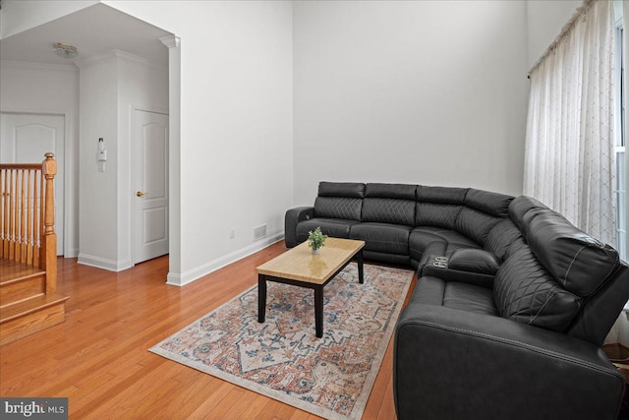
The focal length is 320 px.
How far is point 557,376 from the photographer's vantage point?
120 centimetres

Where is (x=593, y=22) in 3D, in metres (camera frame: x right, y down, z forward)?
(1.84, -1.24, 2.12)

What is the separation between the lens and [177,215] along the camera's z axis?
346 cm

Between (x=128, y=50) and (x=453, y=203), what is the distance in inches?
176

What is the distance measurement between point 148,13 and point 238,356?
10.3 ft

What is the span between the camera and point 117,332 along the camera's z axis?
2443 millimetres

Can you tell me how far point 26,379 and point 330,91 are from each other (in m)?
5.02

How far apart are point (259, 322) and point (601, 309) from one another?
2099 millimetres

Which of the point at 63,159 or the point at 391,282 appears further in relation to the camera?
the point at 63,159

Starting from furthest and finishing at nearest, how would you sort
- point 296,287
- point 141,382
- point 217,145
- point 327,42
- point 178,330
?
point 327,42
point 217,145
point 296,287
point 178,330
point 141,382

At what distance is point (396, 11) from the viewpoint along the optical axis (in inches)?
192

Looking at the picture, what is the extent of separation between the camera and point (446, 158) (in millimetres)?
4742

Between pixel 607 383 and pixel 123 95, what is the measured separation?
4865 millimetres

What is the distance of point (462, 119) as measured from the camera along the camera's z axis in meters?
4.61

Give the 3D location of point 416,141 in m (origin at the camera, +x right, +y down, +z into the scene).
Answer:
(1.55, -1.05, 4.89)

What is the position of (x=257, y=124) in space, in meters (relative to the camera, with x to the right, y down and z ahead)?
(-0.84, -1.25, 4.71)

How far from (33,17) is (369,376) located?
4.40 m

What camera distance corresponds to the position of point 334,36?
5.32 metres

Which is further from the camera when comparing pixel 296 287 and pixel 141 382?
pixel 296 287

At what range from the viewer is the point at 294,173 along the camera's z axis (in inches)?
230

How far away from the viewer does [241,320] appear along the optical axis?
2635 millimetres

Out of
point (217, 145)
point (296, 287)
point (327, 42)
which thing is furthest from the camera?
point (327, 42)
